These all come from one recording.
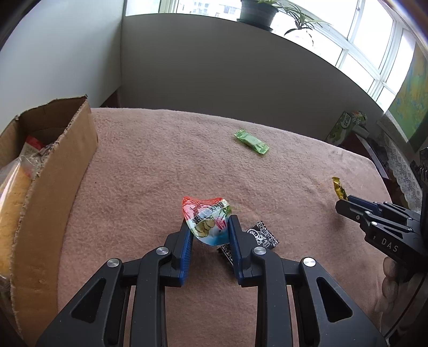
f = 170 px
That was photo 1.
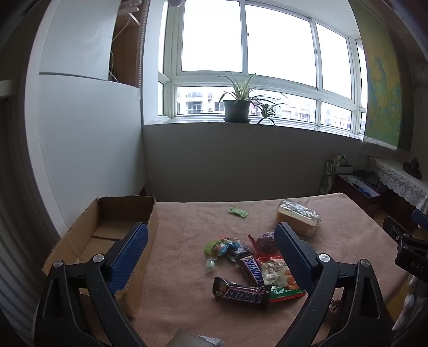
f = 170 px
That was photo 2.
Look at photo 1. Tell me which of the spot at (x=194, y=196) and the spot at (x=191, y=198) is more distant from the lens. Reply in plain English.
The spot at (x=194, y=196), I'd say.
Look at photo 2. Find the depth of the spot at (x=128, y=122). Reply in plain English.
Somewhere near 63.0 cm.
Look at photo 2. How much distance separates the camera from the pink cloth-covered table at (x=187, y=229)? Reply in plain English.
The depth is 35.5 cm.
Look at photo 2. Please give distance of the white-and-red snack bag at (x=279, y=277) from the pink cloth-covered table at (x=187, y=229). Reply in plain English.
About 22.2 cm, straight-line.
